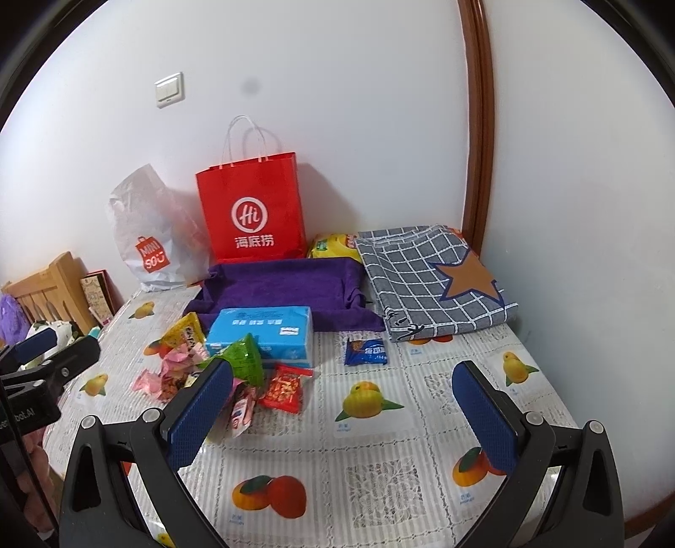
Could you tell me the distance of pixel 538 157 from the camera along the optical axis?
372mm

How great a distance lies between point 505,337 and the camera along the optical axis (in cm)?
39.2

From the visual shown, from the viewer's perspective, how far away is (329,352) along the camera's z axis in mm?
394

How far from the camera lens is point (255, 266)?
59.1cm

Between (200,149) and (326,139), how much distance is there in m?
0.326

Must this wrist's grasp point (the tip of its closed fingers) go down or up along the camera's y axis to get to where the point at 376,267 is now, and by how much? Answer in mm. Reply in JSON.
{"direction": "up", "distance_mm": 74}

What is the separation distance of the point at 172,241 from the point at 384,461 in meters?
0.596

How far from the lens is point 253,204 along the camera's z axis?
0.523m

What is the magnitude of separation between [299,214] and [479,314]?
0.415 meters

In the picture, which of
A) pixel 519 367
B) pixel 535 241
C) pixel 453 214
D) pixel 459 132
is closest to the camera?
pixel 519 367

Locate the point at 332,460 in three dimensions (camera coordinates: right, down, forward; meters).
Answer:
(-0.011, 0.193, 0.244)

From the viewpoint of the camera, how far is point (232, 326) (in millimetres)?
361

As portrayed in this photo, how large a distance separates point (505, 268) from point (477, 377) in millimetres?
611

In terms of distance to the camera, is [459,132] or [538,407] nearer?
[538,407]

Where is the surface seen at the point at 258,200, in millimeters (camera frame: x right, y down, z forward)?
(-181, -187, 518)

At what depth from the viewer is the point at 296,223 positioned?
550mm

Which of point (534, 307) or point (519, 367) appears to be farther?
point (534, 307)

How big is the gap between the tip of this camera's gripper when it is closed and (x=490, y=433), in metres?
0.080

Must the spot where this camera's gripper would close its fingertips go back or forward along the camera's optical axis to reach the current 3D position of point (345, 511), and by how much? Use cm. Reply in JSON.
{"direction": "forward", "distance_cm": 6.3}

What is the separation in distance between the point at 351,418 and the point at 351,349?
116mm

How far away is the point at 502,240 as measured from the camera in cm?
57.0

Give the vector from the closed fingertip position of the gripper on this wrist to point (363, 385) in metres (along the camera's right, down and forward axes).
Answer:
(0.026, 0.098, 0.209)

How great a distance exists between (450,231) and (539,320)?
305mm

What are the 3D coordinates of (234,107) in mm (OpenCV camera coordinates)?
(-264, -436, 482)

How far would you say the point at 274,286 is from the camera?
21.96 inches

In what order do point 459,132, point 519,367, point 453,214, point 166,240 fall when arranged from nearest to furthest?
1. point 519,367
2. point 166,240
3. point 459,132
4. point 453,214

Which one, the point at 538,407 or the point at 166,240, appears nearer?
the point at 538,407
